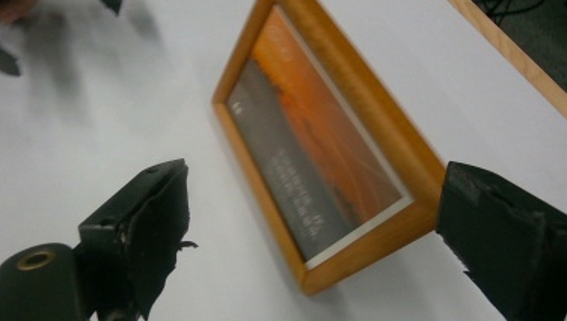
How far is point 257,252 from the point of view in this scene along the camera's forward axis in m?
0.231

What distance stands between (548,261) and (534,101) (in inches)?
12.92

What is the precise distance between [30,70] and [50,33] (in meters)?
0.045

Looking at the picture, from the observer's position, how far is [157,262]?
7.6 cm

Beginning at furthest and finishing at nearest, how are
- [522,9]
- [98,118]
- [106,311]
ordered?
[522,9], [98,118], [106,311]

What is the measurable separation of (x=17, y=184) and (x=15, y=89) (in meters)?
0.093

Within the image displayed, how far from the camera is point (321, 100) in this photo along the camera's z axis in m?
0.179

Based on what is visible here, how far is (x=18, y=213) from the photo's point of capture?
23.0 centimetres

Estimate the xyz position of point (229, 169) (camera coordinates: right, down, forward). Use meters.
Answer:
(-0.042, 0.007, 0.259)

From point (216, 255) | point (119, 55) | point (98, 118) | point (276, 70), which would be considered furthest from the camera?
point (119, 55)

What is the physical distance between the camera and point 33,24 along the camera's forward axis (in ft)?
1.021

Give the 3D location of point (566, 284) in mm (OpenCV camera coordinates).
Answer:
(56, 25, 65)

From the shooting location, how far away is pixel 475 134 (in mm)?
295

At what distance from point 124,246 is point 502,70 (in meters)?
0.389

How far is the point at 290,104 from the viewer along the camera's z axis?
200mm

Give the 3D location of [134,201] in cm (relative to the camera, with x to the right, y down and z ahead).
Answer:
(-3.2, 0.9, 7.1)

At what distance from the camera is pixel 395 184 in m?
0.150

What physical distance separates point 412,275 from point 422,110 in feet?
0.492

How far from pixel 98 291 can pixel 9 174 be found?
0.801 feet

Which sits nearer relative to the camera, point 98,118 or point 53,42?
point 98,118

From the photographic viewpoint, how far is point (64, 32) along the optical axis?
0.310 metres

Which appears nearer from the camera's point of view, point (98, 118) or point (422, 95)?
point (98, 118)

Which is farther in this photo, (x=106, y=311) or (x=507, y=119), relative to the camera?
(x=507, y=119)
